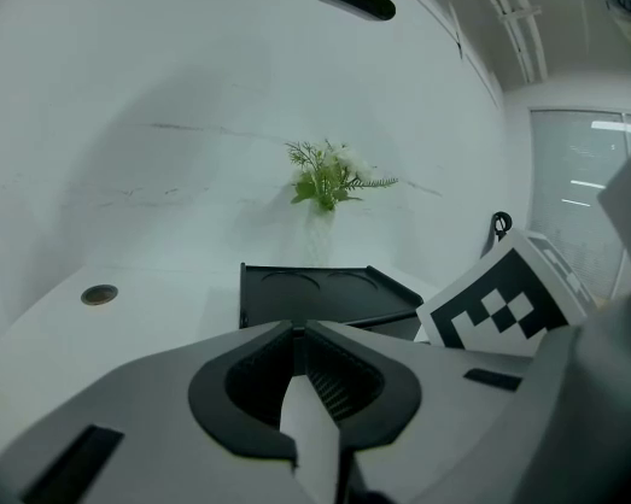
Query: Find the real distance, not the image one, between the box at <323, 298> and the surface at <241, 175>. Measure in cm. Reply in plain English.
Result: Straight-line distance, the box at <323, 298> to the surface at <241, 175>: 28.1 centimeters.
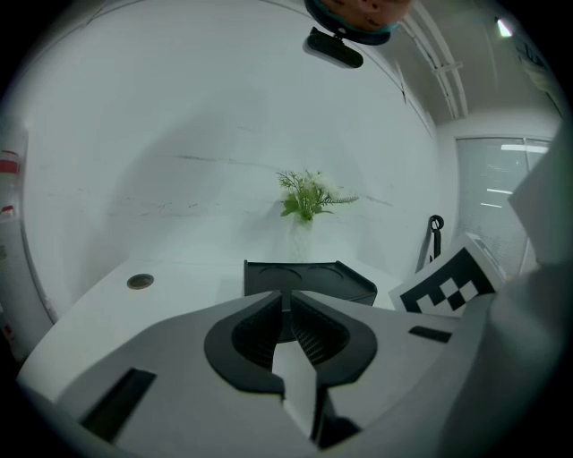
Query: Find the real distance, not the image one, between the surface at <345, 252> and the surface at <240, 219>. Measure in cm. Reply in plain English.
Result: Straight-line distance, the surface at <345, 252> to the surface at <240, 219>: 45.8 centimeters.
